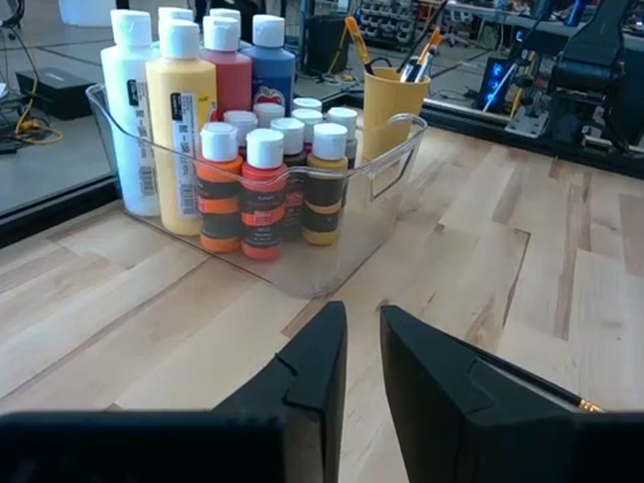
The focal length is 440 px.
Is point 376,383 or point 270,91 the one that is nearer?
point 376,383

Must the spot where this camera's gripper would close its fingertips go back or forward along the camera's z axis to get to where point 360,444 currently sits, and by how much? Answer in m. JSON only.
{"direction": "forward", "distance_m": 0.111}

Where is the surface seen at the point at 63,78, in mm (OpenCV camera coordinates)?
(-1843, -1163, 3090)

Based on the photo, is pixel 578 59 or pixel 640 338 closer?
pixel 640 338

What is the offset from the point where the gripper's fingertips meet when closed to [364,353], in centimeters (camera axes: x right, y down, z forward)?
(1.6, 5.0, 16.1)

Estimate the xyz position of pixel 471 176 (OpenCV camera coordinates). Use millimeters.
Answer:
(197, -86, 572)

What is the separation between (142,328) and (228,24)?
0.778ft

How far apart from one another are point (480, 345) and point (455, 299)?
4.8cm

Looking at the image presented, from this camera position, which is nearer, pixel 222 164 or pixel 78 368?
pixel 78 368

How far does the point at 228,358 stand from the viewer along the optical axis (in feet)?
0.865

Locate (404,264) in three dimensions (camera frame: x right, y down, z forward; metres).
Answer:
(0.072, 0.021, 0.381)

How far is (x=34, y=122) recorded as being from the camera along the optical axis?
2.823 metres

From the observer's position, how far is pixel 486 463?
52mm

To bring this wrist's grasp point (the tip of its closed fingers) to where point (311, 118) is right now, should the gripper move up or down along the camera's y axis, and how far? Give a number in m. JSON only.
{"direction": "up", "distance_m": 0.123}

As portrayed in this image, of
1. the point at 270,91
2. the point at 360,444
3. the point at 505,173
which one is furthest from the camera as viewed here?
the point at 505,173

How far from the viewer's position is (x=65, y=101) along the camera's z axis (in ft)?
9.852

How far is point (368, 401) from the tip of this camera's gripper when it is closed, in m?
0.151

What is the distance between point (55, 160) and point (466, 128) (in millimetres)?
2380

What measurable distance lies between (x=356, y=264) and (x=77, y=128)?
296.6cm

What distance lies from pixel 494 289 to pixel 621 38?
0.456 m

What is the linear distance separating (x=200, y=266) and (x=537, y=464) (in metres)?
0.325

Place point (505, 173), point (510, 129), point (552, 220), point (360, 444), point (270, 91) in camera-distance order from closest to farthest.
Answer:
point (360, 444), point (270, 91), point (552, 220), point (505, 173), point (510, 129)

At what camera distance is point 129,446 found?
35mm

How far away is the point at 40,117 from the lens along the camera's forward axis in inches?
115.64

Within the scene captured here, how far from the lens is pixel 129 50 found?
32.6cm

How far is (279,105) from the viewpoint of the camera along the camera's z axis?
39.1 cm

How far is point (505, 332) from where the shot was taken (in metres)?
0.319
